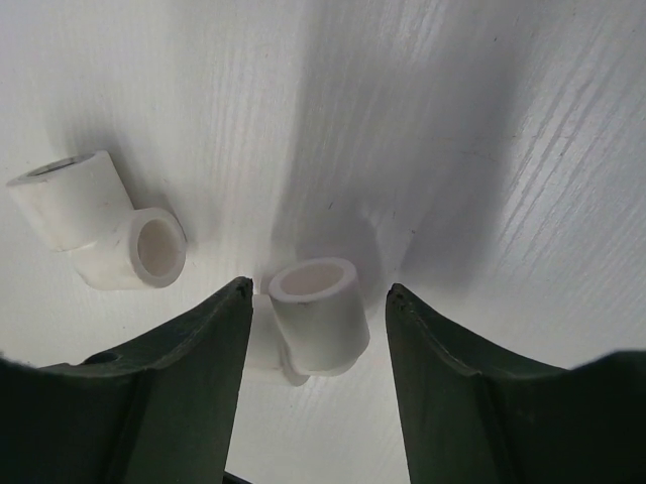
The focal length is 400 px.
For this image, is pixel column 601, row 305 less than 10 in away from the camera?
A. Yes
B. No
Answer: A
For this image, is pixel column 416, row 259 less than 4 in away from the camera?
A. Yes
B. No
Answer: B
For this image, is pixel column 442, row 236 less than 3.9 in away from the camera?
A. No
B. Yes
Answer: A
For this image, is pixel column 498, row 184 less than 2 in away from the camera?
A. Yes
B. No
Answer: B
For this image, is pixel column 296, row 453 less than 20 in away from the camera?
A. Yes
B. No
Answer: A
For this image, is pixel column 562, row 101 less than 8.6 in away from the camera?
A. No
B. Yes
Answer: B
